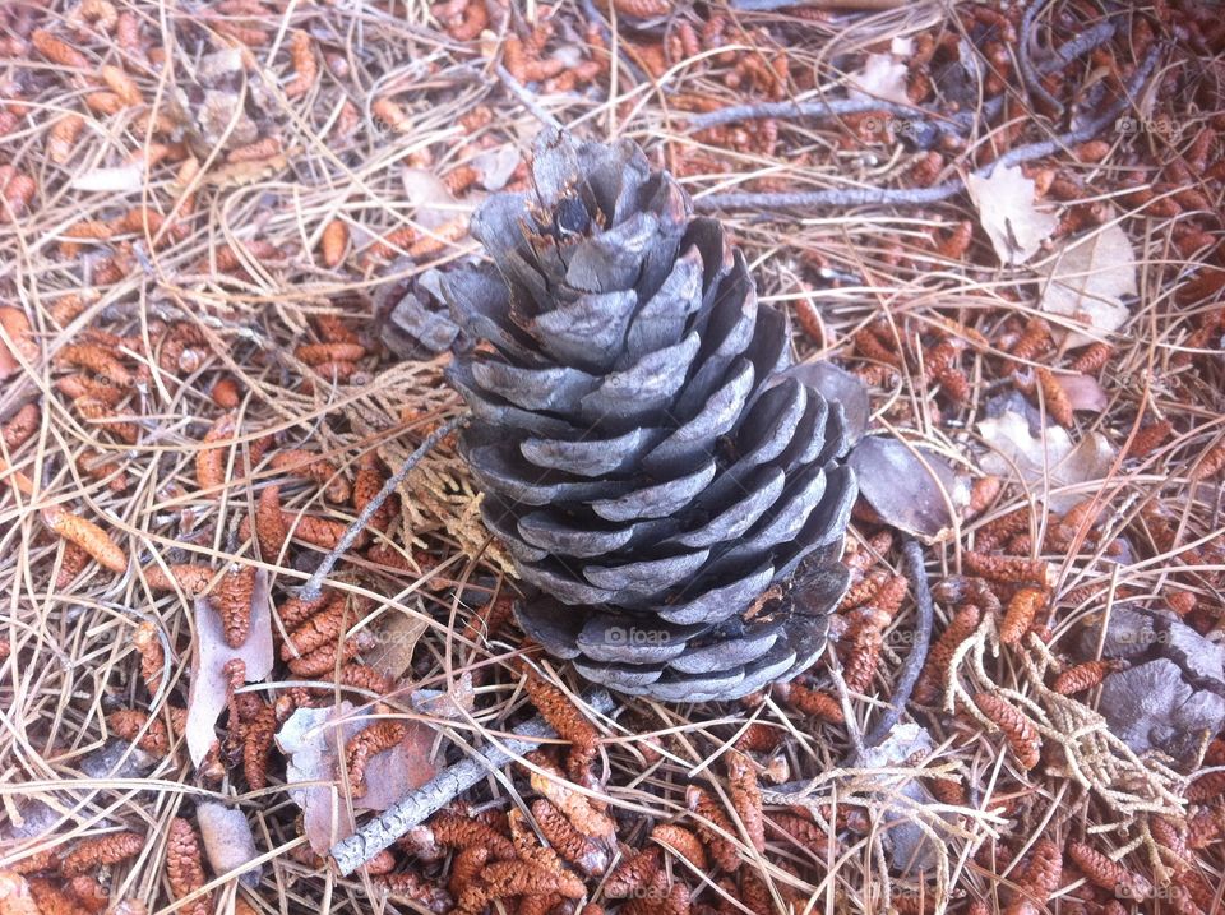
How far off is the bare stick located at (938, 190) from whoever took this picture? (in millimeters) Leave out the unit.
314
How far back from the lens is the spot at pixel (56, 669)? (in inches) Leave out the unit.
9.9
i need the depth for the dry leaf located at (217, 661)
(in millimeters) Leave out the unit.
245
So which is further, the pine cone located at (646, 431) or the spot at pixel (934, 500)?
spot at pixel (934, 500)
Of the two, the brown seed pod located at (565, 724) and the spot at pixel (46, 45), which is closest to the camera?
brown seed pod located at (565, 724)
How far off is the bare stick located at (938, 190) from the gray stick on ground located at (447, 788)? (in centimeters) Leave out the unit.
20.3
